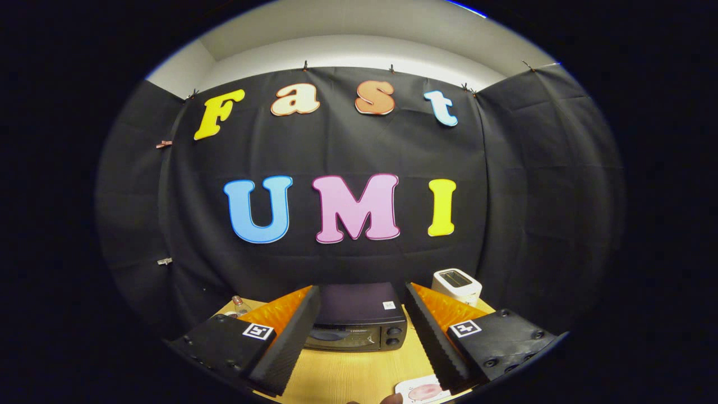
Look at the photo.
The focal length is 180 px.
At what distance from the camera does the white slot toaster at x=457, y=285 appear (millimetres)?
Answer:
approx. 535 mm
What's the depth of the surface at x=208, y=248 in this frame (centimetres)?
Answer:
approx. 65.0 cm
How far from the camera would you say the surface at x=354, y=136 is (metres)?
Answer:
approx. 0.740 m
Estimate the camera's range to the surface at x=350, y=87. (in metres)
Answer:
approx. 0.721 m
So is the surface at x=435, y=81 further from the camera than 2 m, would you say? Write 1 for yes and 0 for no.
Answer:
0
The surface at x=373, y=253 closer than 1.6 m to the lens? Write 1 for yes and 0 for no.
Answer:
1
